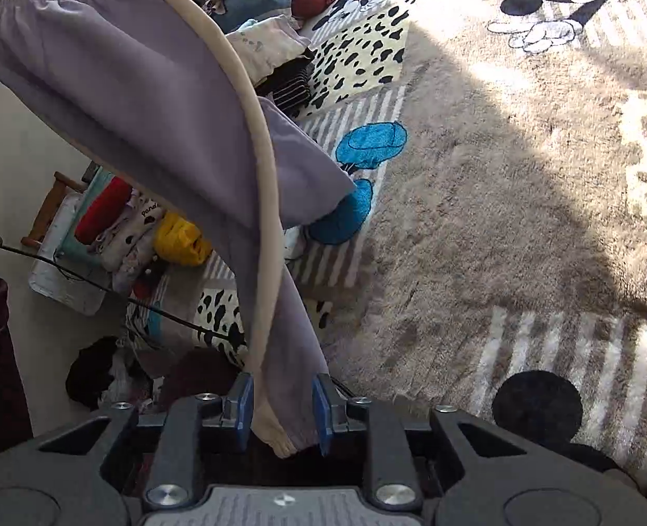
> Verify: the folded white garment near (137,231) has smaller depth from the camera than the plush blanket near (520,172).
no
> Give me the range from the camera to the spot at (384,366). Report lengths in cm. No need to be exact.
32
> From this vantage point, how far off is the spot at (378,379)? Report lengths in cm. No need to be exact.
32
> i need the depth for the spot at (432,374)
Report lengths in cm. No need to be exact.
29
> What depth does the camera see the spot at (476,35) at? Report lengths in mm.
413
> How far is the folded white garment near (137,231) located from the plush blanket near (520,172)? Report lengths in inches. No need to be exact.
29
